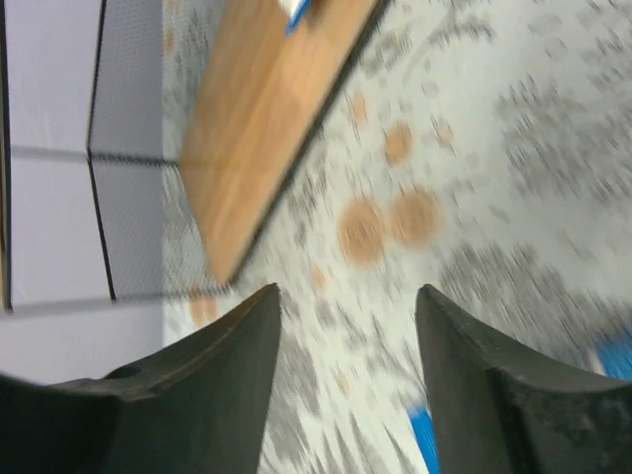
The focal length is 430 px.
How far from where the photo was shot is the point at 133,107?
21.06 inches

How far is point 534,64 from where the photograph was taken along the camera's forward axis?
15.6 cm

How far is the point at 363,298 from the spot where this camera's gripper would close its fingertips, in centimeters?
9.6

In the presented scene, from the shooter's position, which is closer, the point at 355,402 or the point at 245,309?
the point at 245,309

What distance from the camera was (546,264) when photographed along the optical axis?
0.509ft

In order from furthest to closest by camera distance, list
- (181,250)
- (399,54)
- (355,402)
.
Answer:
(181,250) > (355,402) > (399,54)

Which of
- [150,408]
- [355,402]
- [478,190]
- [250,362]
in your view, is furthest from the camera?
[355,402]

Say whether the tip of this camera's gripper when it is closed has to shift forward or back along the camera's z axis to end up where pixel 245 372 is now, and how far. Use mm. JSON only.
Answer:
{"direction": "back", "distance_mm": 47}

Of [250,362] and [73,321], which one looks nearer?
[250,362]

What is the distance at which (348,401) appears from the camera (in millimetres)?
258

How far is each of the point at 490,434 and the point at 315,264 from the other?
0.21 metres

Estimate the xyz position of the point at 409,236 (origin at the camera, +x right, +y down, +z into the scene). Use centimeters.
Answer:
(4.7, 0.0, 21.3)

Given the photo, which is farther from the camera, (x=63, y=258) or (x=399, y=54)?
(x=63, y=258)

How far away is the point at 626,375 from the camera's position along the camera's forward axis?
0.404 feet

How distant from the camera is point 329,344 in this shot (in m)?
0.27

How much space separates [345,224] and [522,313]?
11.8 centimetres

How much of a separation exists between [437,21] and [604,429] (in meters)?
0.19

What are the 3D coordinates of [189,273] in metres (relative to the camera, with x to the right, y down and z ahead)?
(-0.135, 0.039, 0.468)

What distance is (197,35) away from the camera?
0.44 metres

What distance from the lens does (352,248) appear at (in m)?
0.25

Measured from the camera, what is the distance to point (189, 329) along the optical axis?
1.607 feet

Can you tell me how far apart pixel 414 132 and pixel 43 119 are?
473 mm

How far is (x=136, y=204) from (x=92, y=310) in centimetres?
20.2

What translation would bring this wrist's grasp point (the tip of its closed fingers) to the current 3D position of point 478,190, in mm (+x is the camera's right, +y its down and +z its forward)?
(59, -40, 30)

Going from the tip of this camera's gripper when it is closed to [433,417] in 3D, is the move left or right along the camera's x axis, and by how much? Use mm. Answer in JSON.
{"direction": "right", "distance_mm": 22}

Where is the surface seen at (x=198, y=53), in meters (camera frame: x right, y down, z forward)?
(-0.115, -0.182, 0.434)
